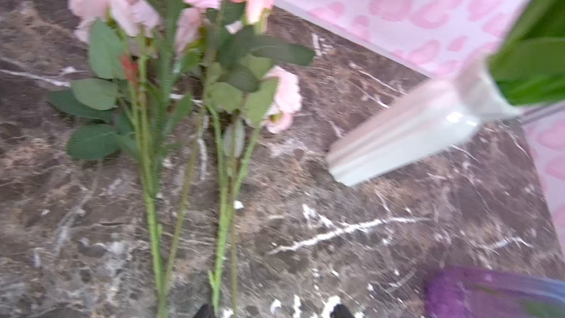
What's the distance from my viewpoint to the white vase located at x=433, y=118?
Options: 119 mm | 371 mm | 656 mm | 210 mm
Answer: 210 mm
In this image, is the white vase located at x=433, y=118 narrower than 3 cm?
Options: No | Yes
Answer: No
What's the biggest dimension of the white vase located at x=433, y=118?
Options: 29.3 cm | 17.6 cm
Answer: 17.6 cm
